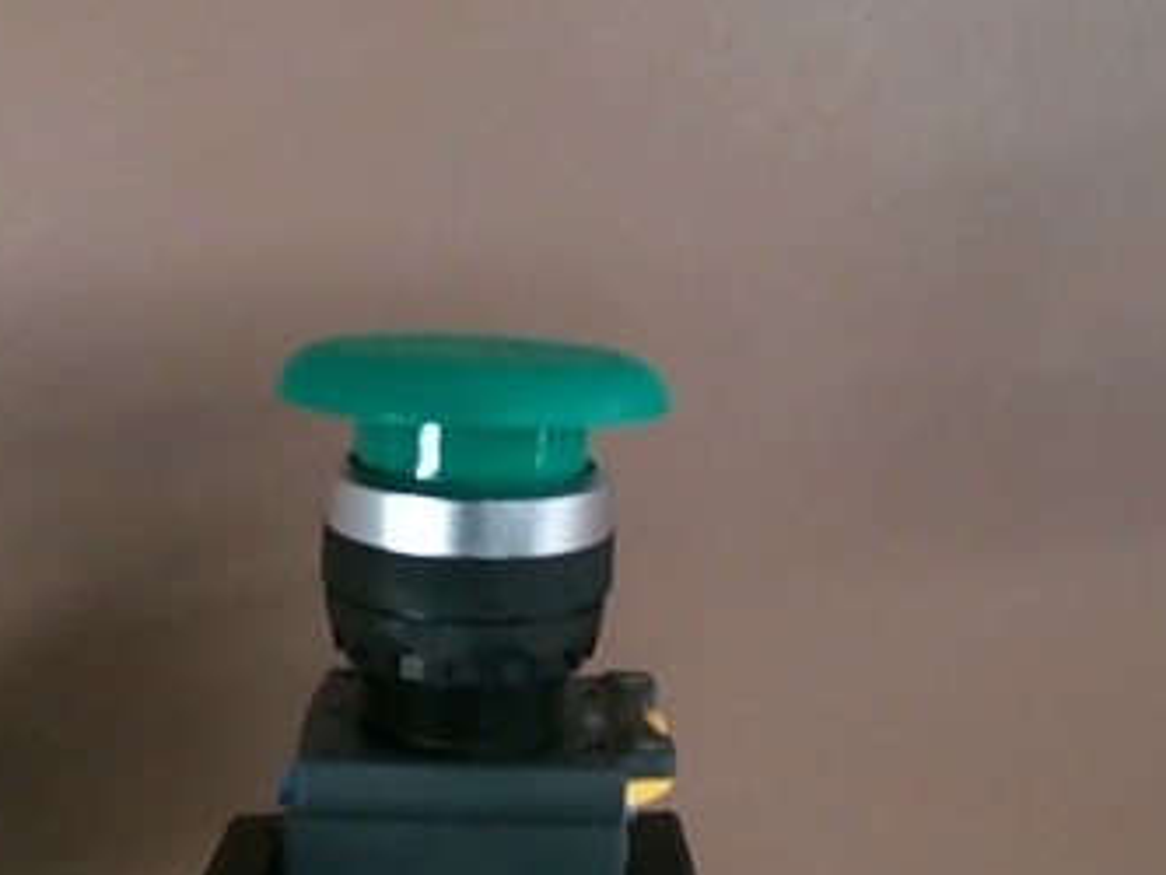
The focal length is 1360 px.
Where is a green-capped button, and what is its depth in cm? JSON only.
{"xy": [460, 411], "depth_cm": 12.4}
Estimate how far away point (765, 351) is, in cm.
29.3
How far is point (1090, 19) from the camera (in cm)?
28.0
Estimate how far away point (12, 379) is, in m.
0.292
